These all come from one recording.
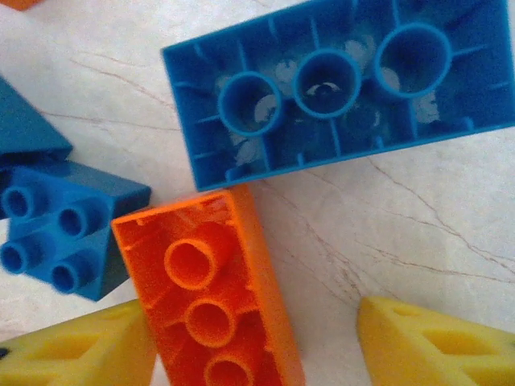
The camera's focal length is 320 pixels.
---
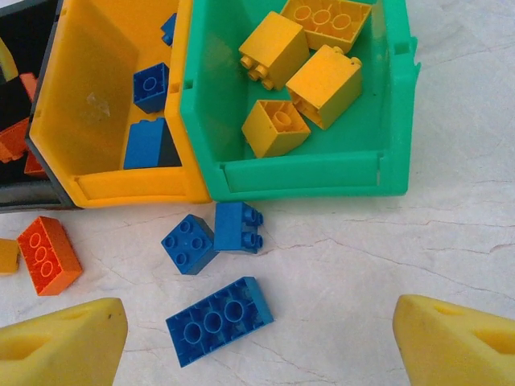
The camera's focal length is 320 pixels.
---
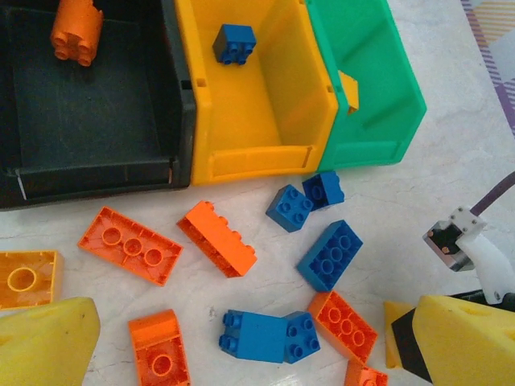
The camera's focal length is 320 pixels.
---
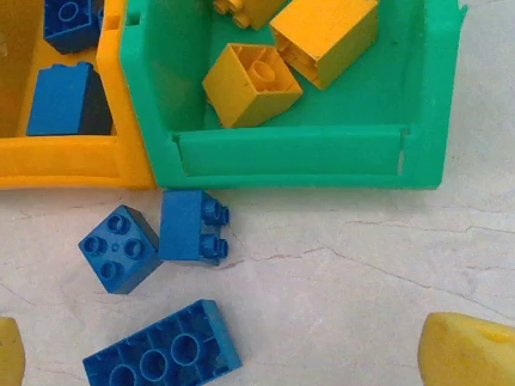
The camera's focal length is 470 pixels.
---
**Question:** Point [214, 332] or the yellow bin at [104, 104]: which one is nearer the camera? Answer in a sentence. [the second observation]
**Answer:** It's point [214, 332].

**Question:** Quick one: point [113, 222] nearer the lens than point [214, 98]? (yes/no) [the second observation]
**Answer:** No

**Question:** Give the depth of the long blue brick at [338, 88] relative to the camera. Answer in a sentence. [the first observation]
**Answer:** It's roughly 8.1 cm from the lens.

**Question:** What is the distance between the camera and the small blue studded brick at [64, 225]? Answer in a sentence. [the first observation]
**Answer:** That's 8.0 cm.

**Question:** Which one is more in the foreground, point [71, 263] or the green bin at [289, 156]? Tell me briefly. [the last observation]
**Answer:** The green bin at [289, 156], by the look of it.

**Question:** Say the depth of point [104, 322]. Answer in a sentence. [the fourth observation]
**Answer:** That's 23.8 cm.

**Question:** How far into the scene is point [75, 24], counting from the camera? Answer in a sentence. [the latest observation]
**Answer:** It's roughly 25.9 cm from the lens.

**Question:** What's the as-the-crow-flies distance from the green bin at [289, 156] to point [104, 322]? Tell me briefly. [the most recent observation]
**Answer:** Roughly 13.0 cm in a straight line.

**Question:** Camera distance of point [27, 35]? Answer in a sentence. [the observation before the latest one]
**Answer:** Point [27, 35] sits about 24.6 cm away.

